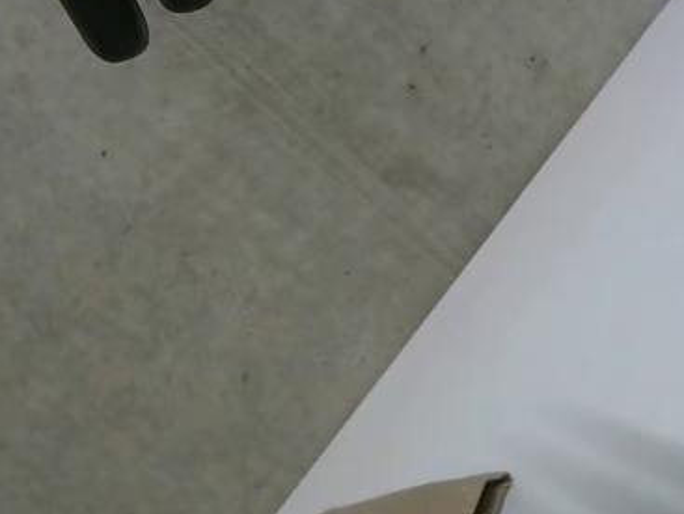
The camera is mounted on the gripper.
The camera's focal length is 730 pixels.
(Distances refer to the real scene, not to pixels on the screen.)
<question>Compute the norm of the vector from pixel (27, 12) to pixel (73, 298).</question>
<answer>around 24.4 centimetres</answer>
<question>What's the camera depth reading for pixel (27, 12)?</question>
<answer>around 62.4 centimetres</answer>
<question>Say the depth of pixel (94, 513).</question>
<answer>around 64.2 centimetres</answer>
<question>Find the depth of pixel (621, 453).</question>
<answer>around 33.3 centimetres</answer>
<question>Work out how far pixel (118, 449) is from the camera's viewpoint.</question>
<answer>around 64.5 centimetres</answer>
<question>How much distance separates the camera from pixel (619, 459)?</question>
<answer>around 33.2 centimetres</answer>
